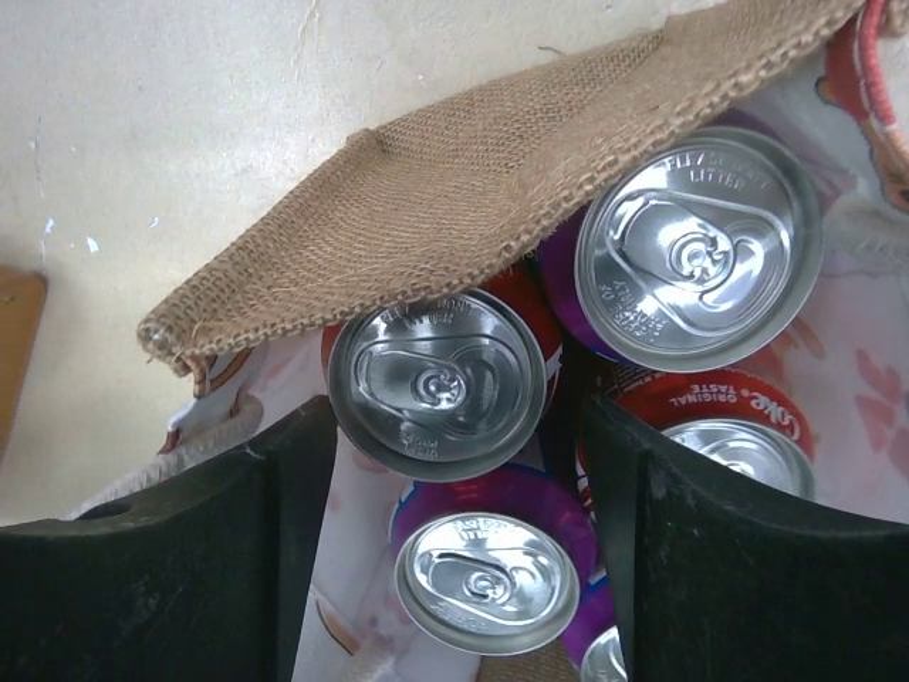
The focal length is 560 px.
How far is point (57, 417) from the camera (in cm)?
31.0
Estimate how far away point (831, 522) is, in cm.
6.8
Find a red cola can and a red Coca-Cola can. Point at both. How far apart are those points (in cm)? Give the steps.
Red cola can: pixel (443, 382), depth ≈ 13.4 cm
Red Coca-Cola can: pixel (725, 412), depth ≈ 13.8 cm
Difference across the image ≈ 7.0 cm
Depth difference = 13.8 − 13.4 = 0.4 cm
Straight-line distance = √(difference across the image² + depth difference²) = √(7.0² + 0.4²) = 7.0 cm
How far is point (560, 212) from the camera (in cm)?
8.4
